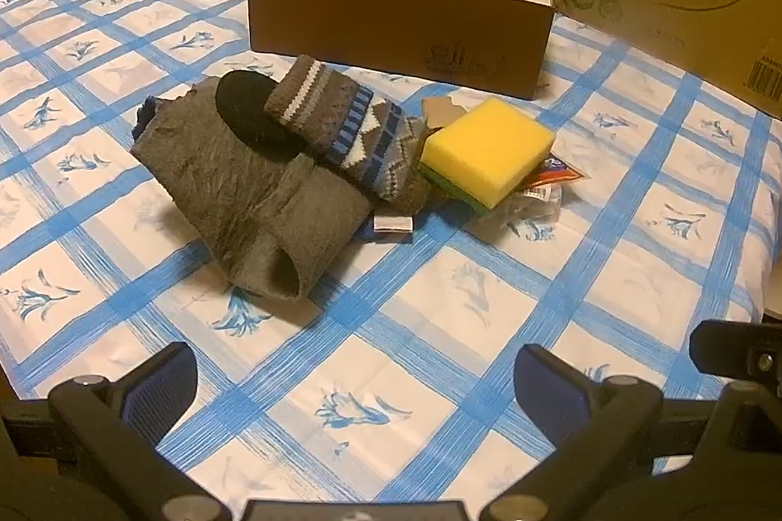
(1) camera frame is x right, y down, z forward. where is the yellow sponge, in inches?
Solution: [4.2, -2.0, 17.0]
(2) in camera coordinates (x right, y down, z forward), what is the position of the patterned grey-and-blue sock? use inches.
Solution: [-0.1, -2.4, 16.7]
